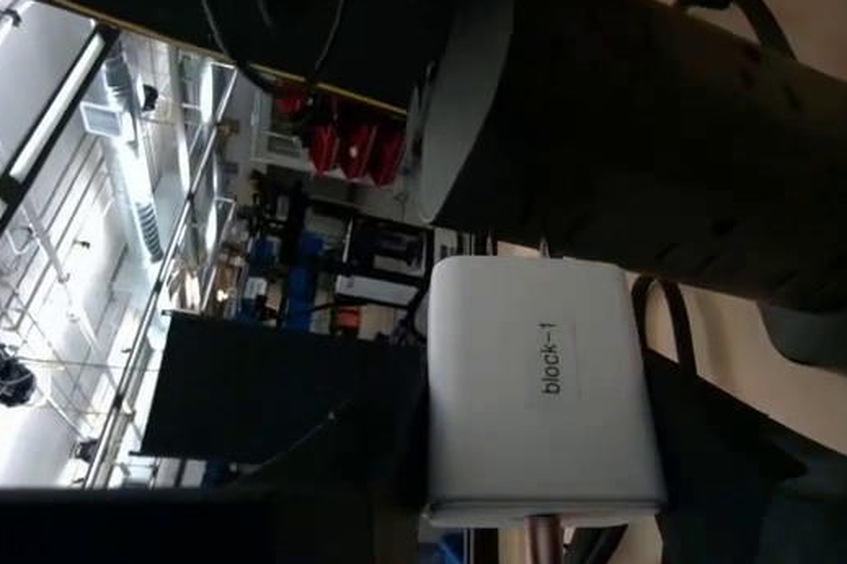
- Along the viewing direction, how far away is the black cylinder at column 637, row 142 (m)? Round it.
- about 0.12 m
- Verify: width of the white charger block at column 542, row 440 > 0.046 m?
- no
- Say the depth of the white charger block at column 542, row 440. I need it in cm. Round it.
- about 8 cm
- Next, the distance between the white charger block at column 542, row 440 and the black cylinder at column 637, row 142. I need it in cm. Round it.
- about 7 cm
